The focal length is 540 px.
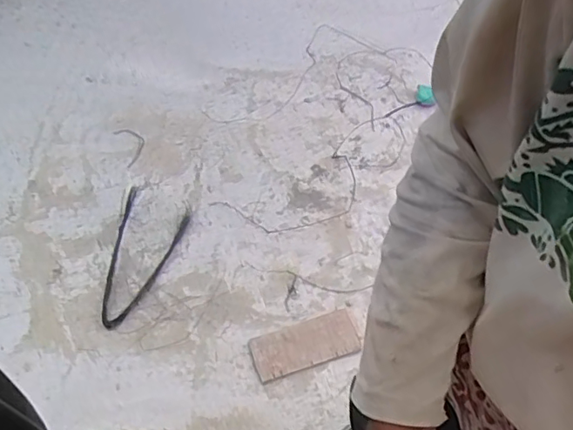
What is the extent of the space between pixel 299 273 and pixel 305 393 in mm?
354

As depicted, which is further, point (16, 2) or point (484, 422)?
point (16, 2)

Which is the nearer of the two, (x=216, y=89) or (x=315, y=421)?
(x=315, y=421)

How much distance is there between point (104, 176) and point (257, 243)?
1.870 feet

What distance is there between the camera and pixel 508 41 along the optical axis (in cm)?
31.5

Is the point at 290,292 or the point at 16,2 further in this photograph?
the point at 16,2

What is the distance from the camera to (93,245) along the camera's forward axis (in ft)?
5.47

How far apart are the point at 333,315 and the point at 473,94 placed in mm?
1241

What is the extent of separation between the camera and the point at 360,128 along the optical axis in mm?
1956

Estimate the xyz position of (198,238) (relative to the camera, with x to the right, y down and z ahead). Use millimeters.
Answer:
(-275, 75, 1686)

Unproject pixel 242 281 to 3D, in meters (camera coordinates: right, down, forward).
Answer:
(-0.129, 0.195, 1.587)

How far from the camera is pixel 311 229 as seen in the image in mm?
1701

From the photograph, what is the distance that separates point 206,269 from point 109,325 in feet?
1.03

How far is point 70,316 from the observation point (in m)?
1.53

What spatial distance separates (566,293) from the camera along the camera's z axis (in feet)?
0.99

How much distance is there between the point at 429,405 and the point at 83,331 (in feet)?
4.34

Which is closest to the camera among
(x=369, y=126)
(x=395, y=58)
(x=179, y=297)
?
(x=179, y=297)

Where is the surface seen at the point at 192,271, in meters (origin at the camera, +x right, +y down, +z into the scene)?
(-0.279, 0.167, 1.613)

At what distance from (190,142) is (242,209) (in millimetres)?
349

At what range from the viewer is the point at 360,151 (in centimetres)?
189.4

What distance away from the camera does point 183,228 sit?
1699 mm

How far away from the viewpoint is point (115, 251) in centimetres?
167.1

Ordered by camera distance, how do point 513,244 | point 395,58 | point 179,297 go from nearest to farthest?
1. point 513,244
2. point 179,297
3. point 395,58
